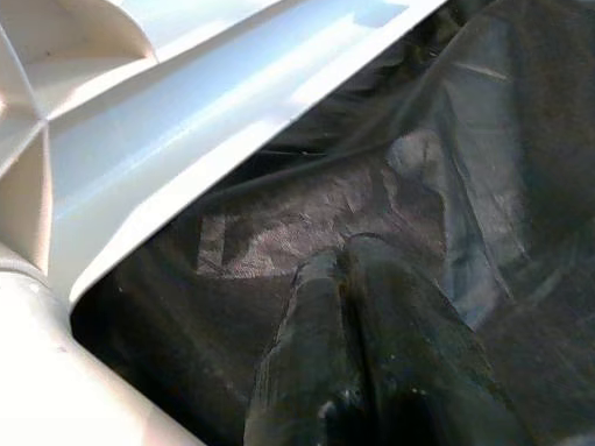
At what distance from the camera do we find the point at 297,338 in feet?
0.214

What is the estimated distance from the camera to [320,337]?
0.066m

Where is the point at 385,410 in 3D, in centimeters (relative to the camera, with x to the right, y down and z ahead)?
(1.1, 2.4, 6.0)

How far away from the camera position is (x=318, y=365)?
2.44 inches

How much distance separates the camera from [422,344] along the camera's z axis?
2.45 inches

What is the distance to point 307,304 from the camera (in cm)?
7.1

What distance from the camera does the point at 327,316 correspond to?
0.070 metres

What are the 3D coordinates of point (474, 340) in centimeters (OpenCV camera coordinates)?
(2.5, 1.6, 6.5)

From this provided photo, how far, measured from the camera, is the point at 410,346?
0.062 meters

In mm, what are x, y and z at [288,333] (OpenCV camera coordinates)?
(-1, 16, 67)

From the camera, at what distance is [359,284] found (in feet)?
0.250

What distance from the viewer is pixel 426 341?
62mm
